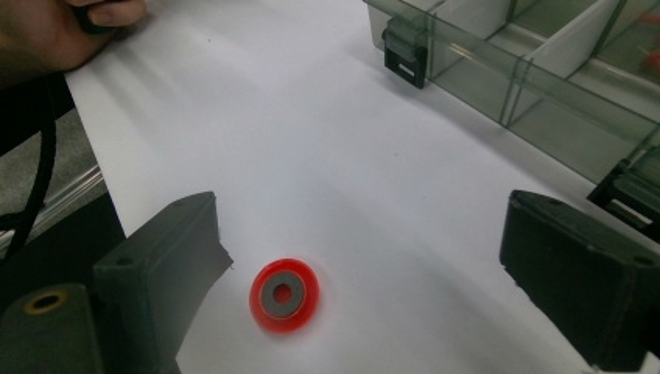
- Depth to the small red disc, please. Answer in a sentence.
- The depth is 0.136 m.
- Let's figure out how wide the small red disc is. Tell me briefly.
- Maybe 0.029 m.
